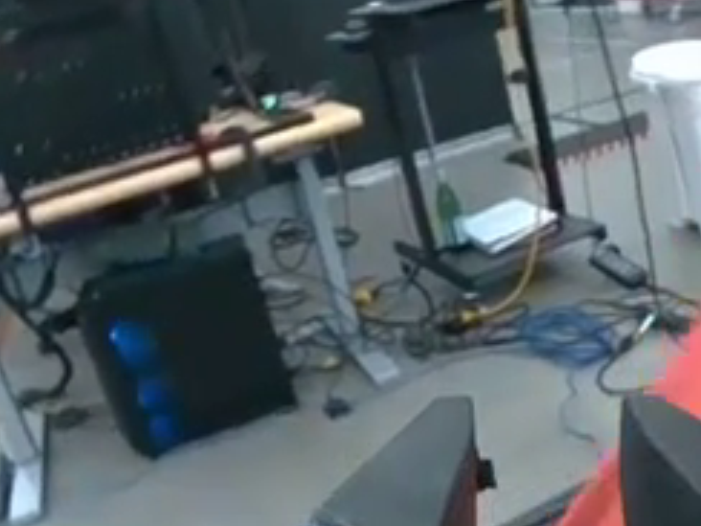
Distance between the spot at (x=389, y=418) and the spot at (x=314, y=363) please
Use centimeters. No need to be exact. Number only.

49

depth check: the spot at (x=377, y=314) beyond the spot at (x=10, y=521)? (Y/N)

Y

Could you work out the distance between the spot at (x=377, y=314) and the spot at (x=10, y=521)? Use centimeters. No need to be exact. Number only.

129

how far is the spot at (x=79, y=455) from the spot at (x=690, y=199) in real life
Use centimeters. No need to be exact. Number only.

217

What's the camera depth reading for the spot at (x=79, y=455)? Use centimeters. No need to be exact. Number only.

279

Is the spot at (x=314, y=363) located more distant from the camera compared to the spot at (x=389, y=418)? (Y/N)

Y

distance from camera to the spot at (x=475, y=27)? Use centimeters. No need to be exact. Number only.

288

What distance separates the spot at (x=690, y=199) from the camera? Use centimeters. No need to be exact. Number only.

320

